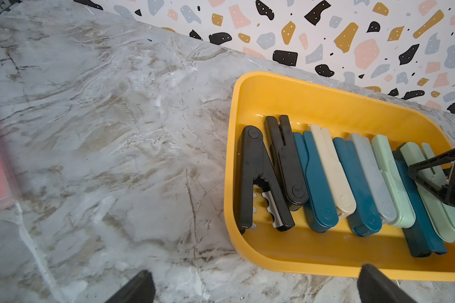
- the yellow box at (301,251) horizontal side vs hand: right
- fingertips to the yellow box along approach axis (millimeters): 110
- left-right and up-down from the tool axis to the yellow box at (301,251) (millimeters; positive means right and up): (58, -108)
